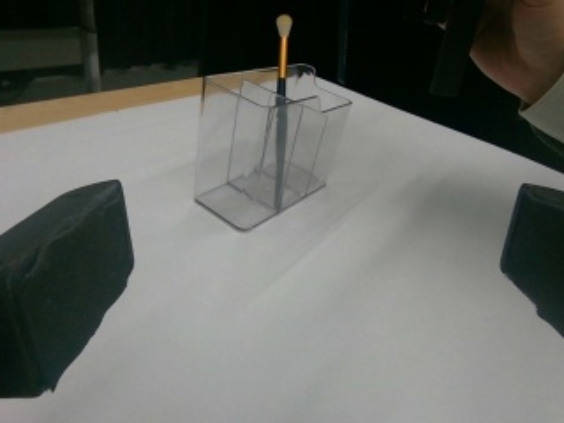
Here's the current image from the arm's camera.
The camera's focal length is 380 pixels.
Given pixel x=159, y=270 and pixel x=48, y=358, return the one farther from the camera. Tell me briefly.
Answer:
I'd go with pixel x=159, y=270.
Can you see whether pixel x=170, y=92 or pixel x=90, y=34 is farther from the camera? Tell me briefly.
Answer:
The more distant is pixel x=90, y=34.
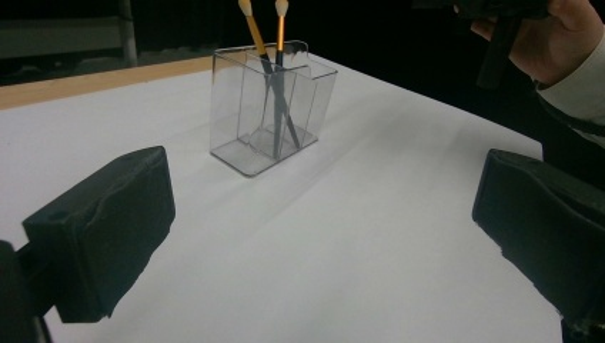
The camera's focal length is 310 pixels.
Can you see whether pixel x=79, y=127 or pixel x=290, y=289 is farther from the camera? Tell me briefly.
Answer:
The more distant is pixel x=79, y=127.
